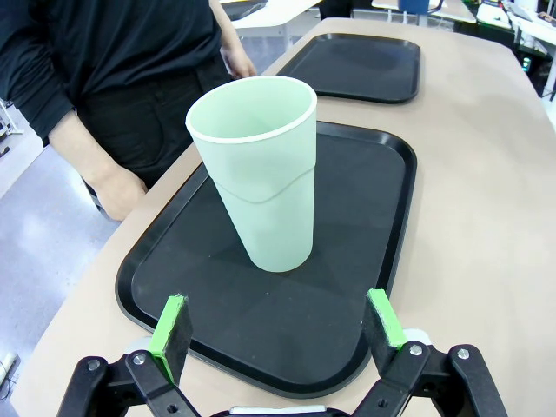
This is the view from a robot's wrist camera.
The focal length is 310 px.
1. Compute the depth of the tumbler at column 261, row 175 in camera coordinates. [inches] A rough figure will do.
8
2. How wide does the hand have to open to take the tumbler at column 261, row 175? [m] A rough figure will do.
0.07
